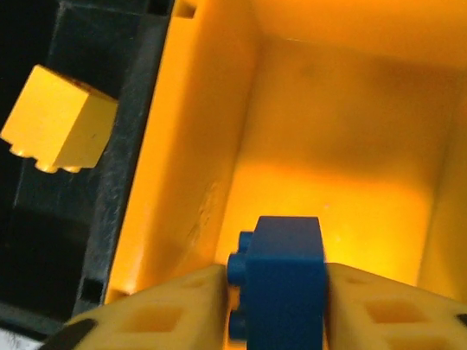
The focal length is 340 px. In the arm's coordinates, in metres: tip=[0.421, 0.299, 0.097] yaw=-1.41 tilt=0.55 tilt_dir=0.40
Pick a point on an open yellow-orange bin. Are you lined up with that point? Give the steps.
Open yellow-orange bin: pixel (355, 125)
Where the gripper would land: (274, 279)
Gap right in the image ≈ 0.031 m
Gap up in the image ≈ 0.054 m
Image right, in the arm's axes = (cos(yaw), sin(yaw)) = (cos(-1.41), sin(-1.41)) = (0.160, -0.987)
Image up, in the arm's axes = (-sin(yaw), cos(yaw)) = (0.987, 0.160)
Move = gap right · image right + gap up · image up = 0.031 · (0.160, -0.987) + 0.054 · (0.987, 0.160) = (0.058, -0.022) m
New position = tip + move = (0.421, 0.299) + (0.058, -0.022) = (0.479, 0.277) m
Length of the move = √(0.058² + (-0.022)²) = 0.062 m
Lined up (within 0.02 m)? 0.062 ≥ 0.02, so no
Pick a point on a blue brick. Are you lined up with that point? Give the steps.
Blue brick: pixel (278, 276)
Where the gripper would land: (274, 279)
Gap right in the image ≈ 0.003 m
Gap up in the image ≈ 0.006 m
Image right, in the arm's axes = (cos(yaw), sin(yaw)) = (cos(-1.41), sin(-1.41)) = (0.160, -0.987)
Image up, in the arm's axes = (-sin(yaw), cos(yaw)) = (0.987, 0.160)
Move = gap right · image right + gap up · image up = 0.003 · (0.160, -0.987) + 0.006 · (0.987, 0.160) = (0.006, -0.002) m
New position = tip + move = (0.421, 0.299) + (0.006, -0.002) = (0.427, 0.297) m
Length of the move = √(0.006² + (-0.002)²) = 0.006 m
Lined up (within 0.02 m)? 0.006 < 0.02, so yes
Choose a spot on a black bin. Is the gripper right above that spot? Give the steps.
Black bin: pixel (95, 4)
Where the gripper would land: (274, 279)
Gap right in the image ≈ -0.108 m
Gap up in the image ≈ 0.127 m
Image right, in the arm's axes = (cos(yaw), sin(yaw)) = (cos(-1.41), sin(-1.41)) = (0.160, -0.987)
Image up, in the arm's axes = (-sin(yaw), cos(yaw)) = (0.987, 0.160)
Move = gap right · image right + gap up · image up = -0.108 · (0.160, -0.987) + 0.127 · (0.987, 0.160) = (0.108, 0.127) m
New position = tip + move = (0.421, 0.299) + (0.108, 0.127) = (0.529, 0.426) m
Length of the move = √(0.108² + 0.127²) = 0.167 m
Lined up (within 0.02 m)? 0.167 ≥ 0.02, so no
